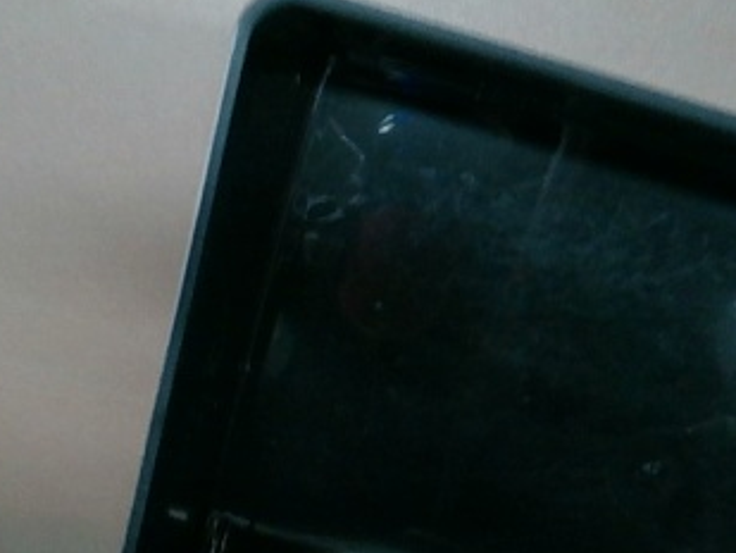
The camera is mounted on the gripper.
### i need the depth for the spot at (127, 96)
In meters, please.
0.314m

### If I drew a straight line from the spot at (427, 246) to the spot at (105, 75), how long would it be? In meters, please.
0.123m

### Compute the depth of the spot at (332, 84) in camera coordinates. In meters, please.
0.310m

